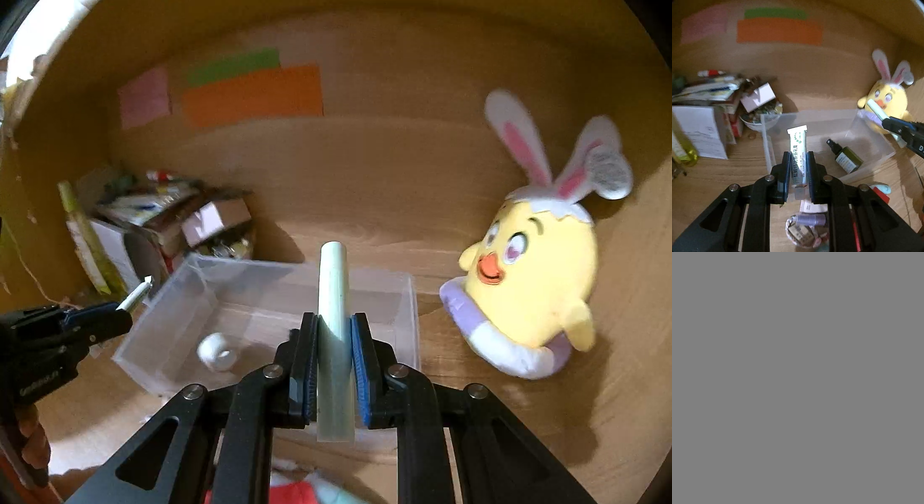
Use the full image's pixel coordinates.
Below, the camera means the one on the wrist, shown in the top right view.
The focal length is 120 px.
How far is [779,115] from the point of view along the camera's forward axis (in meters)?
0.23

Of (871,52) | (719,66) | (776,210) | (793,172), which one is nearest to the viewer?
(793,172)

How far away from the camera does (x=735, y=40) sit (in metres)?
0.20

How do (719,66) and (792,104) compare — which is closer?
(719,66)

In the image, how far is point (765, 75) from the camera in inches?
10.88

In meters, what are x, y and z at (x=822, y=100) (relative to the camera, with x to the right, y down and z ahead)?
(0.077, -0.081, 0.366)

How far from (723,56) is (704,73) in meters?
0.07

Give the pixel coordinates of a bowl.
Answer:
(758, 120)

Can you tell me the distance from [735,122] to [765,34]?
0.700 ft

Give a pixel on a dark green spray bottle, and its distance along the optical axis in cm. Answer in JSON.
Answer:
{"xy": [847, 158], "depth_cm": 21.4}

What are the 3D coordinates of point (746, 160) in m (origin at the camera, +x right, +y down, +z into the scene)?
(-0.109, 0.073, 0.230)

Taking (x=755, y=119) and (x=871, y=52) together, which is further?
(x=871, y=52)

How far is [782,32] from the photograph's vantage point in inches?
8.36

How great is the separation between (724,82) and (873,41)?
1.381 ft

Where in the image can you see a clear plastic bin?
(766, 143)

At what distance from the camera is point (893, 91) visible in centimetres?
25.7

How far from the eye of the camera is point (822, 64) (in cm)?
28.8

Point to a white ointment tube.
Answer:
(797, 139)

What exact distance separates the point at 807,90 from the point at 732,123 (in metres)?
0.22

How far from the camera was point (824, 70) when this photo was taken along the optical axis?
301 millimetres

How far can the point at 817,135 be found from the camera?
0.31 m
